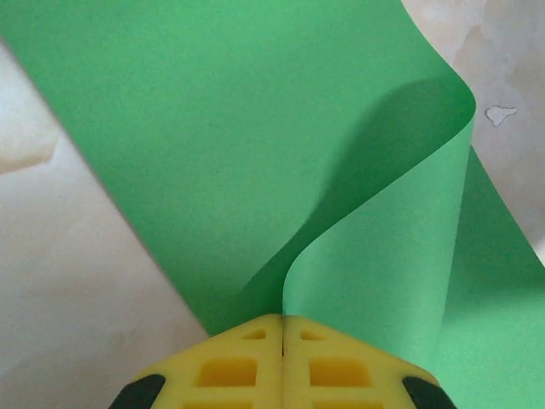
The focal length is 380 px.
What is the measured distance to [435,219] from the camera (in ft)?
0.348

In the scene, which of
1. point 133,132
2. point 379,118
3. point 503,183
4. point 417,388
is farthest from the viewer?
point 503,183

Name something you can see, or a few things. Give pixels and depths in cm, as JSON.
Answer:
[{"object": "paper", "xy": [219, 95], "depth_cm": 8.9}]

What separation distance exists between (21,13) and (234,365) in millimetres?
79

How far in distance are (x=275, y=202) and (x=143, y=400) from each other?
0.171 feet

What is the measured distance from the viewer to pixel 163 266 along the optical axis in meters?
0.085

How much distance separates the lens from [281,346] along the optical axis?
76mm

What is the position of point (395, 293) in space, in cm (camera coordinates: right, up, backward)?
(3.3, -2.4, -10.3)

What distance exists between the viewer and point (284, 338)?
79mm

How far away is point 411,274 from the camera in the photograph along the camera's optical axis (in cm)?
10.4

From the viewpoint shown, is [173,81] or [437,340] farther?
[437,340]

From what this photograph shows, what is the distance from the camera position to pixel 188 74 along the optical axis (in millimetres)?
86

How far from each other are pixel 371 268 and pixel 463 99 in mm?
64

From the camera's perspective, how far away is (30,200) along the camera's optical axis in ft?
0.244

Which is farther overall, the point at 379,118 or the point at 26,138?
the point at 379,118

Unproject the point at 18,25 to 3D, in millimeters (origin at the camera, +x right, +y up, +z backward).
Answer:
(-49, 34, -73)

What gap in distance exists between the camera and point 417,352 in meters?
0.106

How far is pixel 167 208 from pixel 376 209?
2.12 inches
